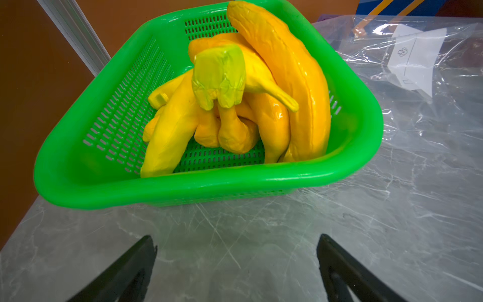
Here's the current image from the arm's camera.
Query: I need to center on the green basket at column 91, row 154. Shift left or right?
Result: Left.
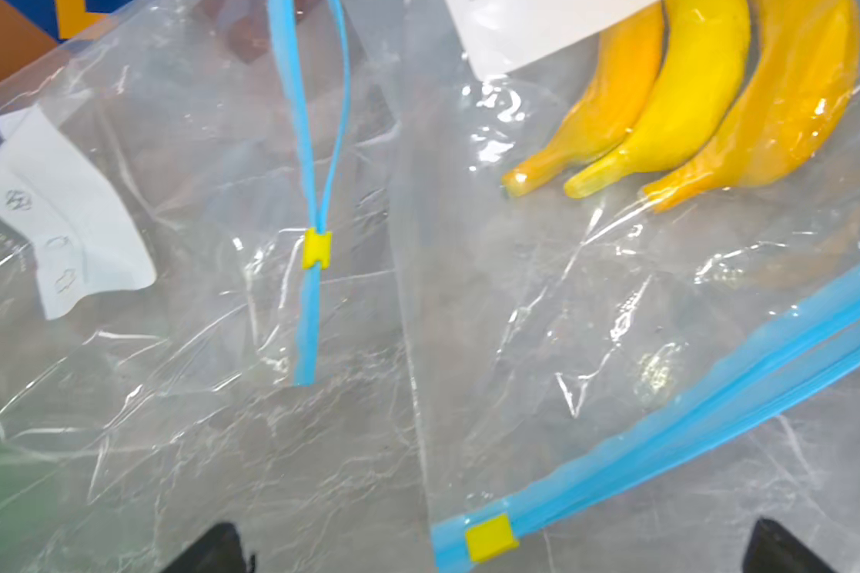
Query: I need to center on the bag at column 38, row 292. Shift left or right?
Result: Left.
